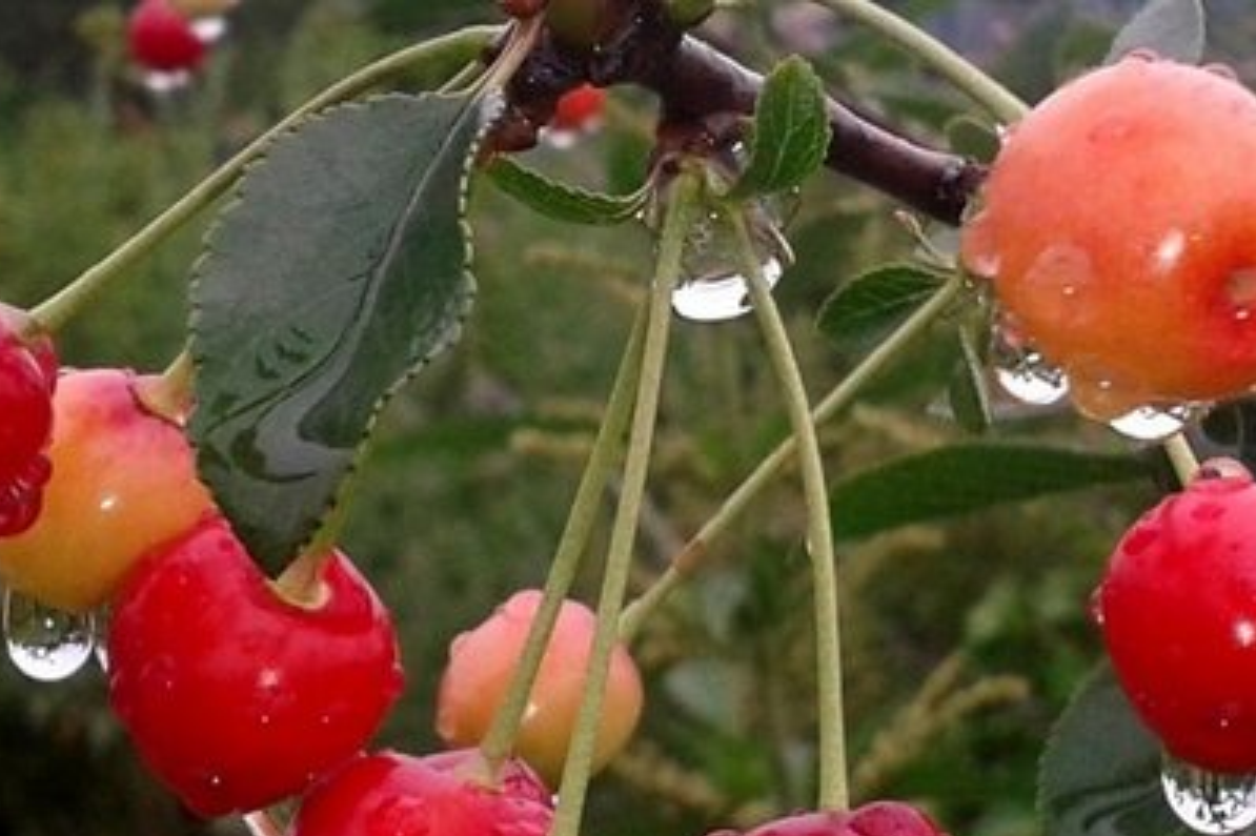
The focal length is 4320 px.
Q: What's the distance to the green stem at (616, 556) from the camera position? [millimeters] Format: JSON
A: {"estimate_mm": 248}
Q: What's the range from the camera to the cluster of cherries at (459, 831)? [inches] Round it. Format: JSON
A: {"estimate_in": 10}
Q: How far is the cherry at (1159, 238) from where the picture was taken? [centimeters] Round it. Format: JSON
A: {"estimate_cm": 23}
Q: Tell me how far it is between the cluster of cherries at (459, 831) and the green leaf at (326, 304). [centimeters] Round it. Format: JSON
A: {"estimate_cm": 3}
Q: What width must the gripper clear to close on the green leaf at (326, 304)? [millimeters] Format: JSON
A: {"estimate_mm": 14}
